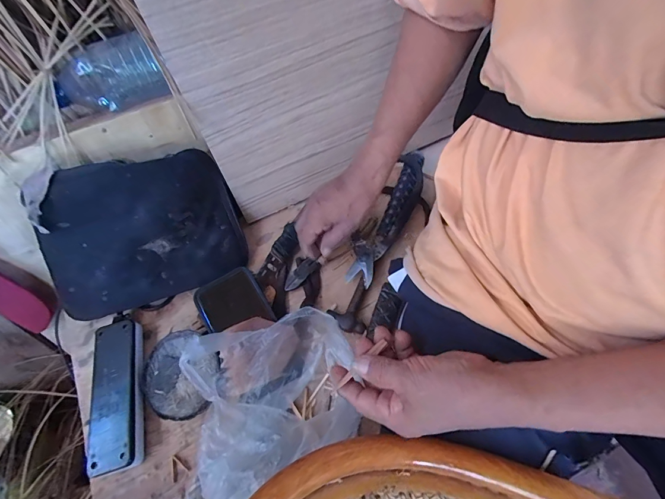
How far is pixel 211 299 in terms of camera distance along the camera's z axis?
0.437m

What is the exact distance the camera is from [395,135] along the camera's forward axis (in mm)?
363

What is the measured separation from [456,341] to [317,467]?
6.19 inches

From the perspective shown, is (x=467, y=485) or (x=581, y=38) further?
(x=467, y=485)

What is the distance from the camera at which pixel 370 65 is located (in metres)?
0.472

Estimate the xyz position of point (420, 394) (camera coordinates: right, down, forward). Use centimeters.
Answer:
(6.6, 11.0, 25.5)

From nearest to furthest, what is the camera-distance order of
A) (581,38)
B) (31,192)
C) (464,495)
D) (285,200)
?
(581,38) < (464,495) < (31,192) < (285,200)

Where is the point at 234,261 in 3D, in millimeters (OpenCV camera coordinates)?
(-140, 17, 482)

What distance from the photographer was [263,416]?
348 millimetres

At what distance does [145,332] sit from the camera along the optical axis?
1.479 ft

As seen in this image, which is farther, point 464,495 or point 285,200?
point 285,200

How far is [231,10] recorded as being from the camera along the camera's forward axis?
0.382 meters

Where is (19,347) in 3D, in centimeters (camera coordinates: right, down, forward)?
(-57.8, 18.0, 62.3)

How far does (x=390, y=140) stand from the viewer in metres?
0.364

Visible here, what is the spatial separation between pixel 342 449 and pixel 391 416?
4.9 centimetres

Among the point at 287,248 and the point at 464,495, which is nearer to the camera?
the point at 464,495

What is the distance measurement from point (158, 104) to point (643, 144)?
1.623 feet

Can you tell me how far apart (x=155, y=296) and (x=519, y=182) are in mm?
437

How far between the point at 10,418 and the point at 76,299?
0.391 meters

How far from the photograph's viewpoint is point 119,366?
0.404 meters

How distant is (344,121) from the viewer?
0.498 m

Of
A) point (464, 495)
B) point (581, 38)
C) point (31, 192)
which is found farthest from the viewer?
point (31, 192)

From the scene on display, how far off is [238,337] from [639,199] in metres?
0.369
